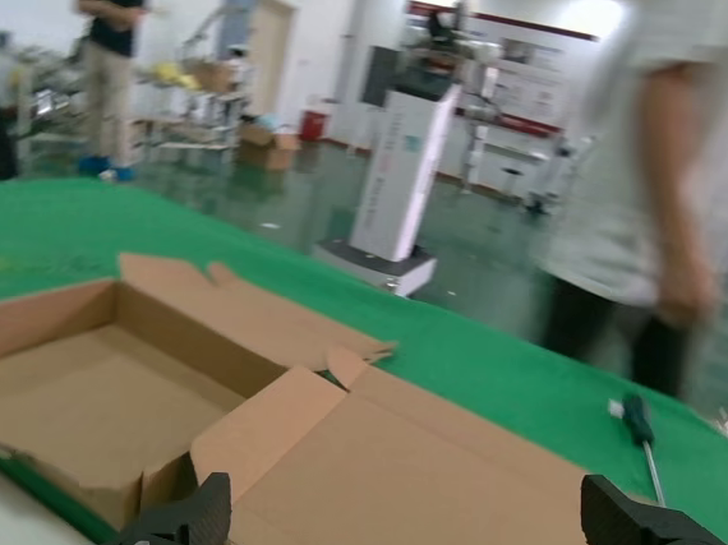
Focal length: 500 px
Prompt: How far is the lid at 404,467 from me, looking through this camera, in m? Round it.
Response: ~0.37 m

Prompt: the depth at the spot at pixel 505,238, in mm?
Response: ~5097 mm

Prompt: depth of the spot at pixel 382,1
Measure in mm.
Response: ~6709 mm

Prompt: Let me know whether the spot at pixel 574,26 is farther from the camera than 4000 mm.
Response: yes

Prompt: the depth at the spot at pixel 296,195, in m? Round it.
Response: ~4.75 m

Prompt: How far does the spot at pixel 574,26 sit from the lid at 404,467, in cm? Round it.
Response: ~691 cm

